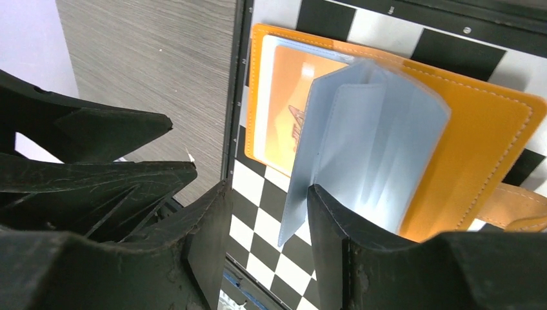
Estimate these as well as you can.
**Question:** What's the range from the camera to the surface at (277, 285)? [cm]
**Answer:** 29.7 centimetres

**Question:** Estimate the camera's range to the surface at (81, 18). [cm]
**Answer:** 39.1 centimetres

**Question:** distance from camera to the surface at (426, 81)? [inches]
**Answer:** 5.0 inches

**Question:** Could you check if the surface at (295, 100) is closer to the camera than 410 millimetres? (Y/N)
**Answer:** Y

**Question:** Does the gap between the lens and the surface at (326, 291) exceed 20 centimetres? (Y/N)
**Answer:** N

